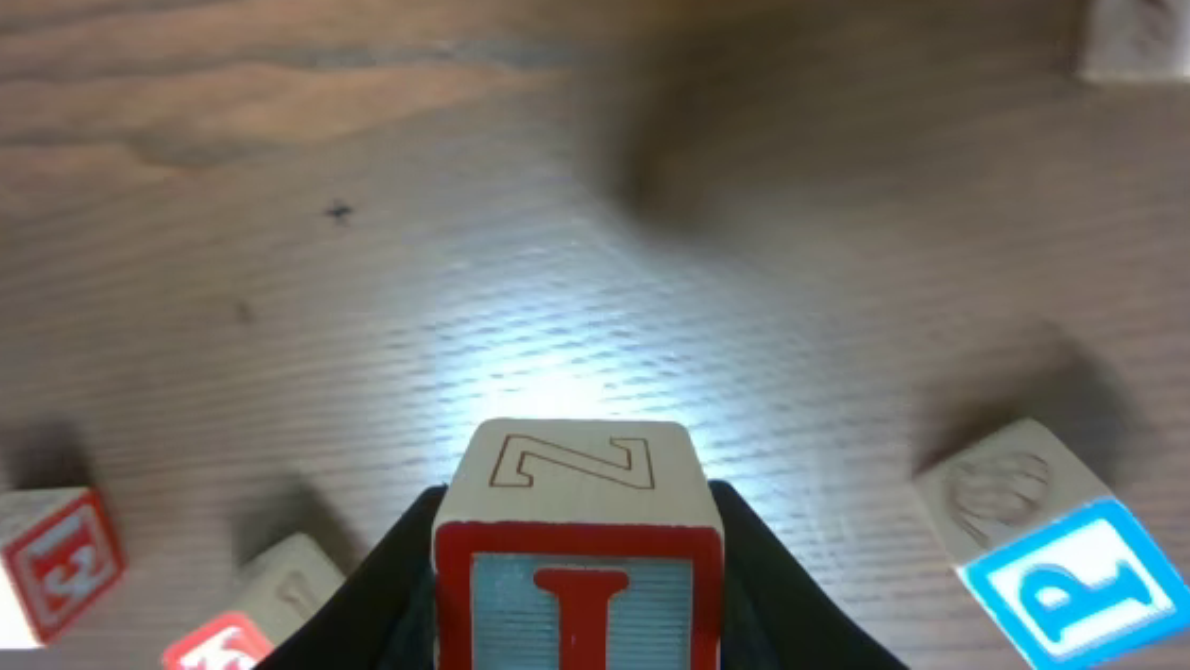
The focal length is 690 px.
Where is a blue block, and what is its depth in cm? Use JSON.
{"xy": [1084, 594], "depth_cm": 12.3}
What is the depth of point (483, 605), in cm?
7.1
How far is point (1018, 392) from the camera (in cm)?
14.5
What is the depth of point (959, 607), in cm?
16.1
